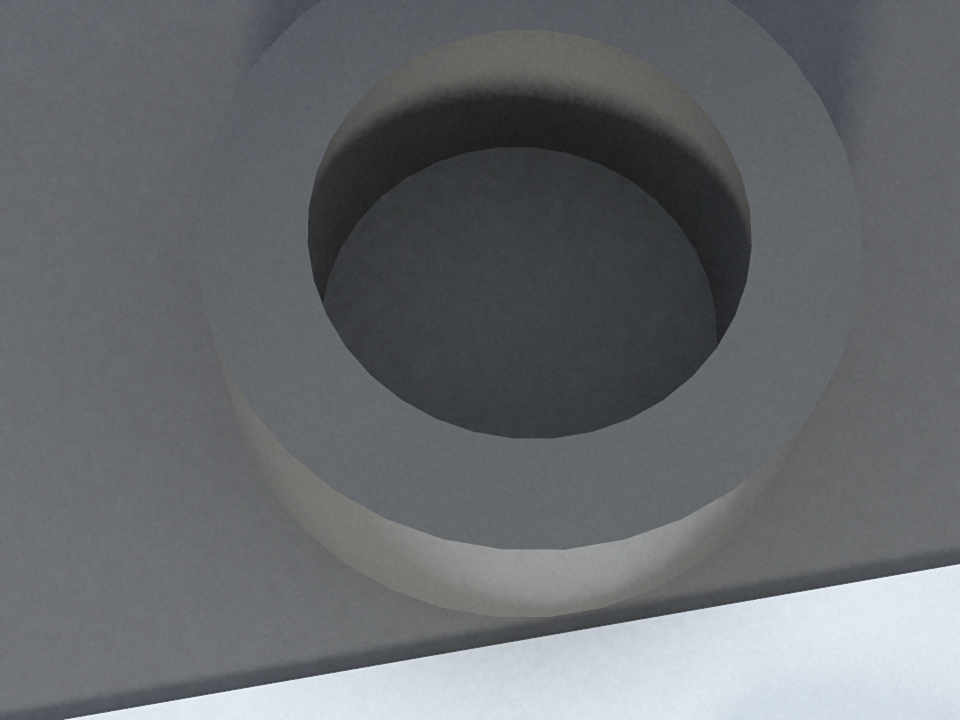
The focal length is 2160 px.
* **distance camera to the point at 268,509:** 401 millimeters
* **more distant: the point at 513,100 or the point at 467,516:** the point at 513,100
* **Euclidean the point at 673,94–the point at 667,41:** 9 millimeters
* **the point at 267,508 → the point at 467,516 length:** 62 millimeters
